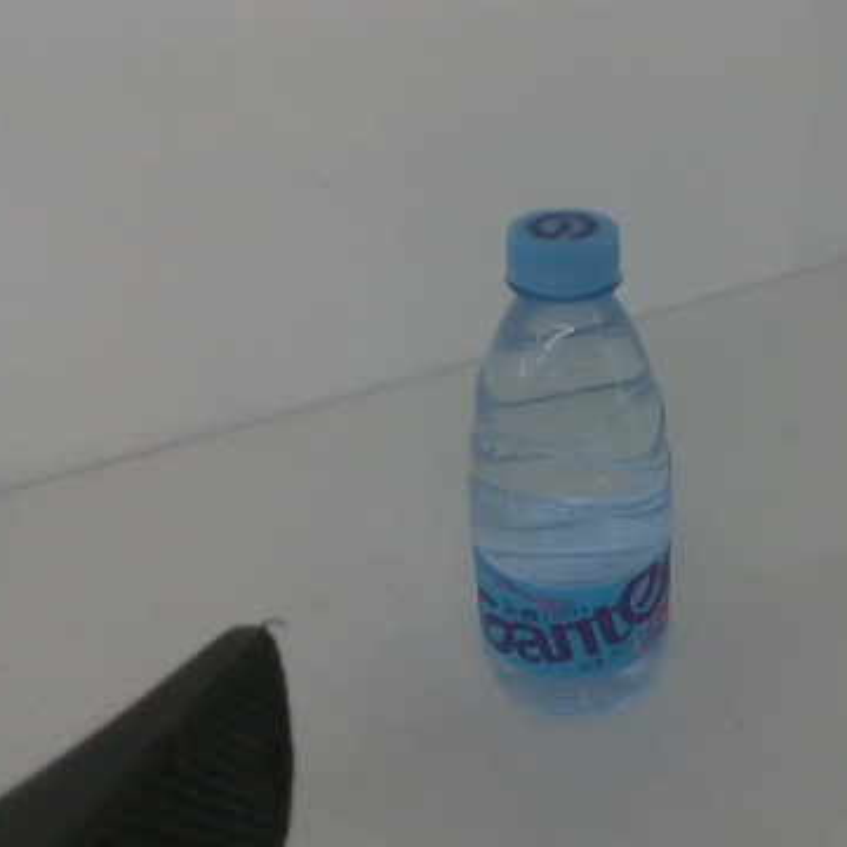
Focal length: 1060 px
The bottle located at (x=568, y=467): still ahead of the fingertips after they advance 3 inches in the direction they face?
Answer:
Yes
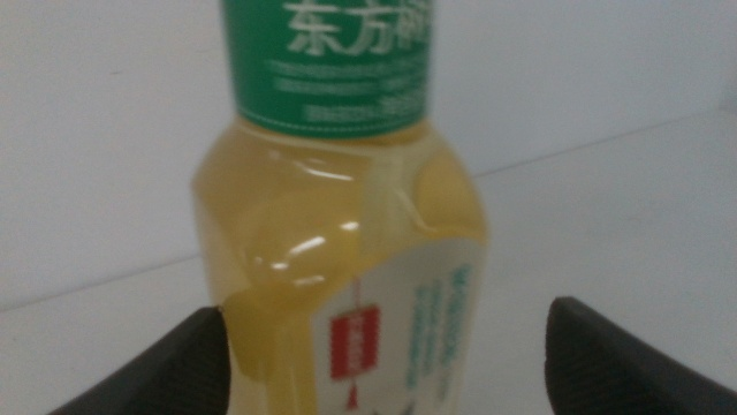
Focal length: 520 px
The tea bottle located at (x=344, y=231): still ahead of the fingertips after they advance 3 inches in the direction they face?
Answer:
Yes
